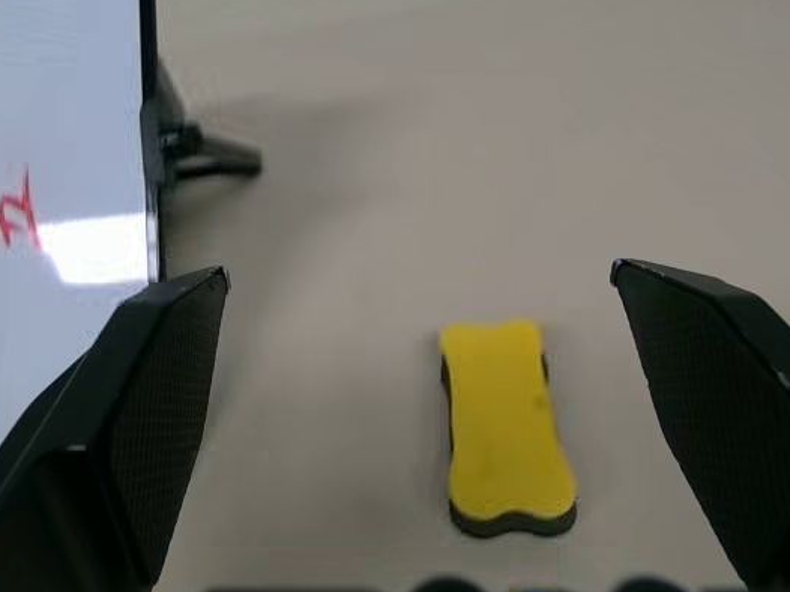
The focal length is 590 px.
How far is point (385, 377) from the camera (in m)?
0.225
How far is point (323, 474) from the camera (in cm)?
20.2
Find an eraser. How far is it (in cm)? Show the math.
Pixel: (506, 424)
Opposite edges: (502, 324), (515, 531)
Apparent size = sqrt((515 - 502)^2 + (531 - 324)^2) = 207 px
True size: about 6.7 cm
Depth = focal length * true size / apparent size = 590 * 6.7 / 207 = 19.1 cm
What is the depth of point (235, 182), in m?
0.302
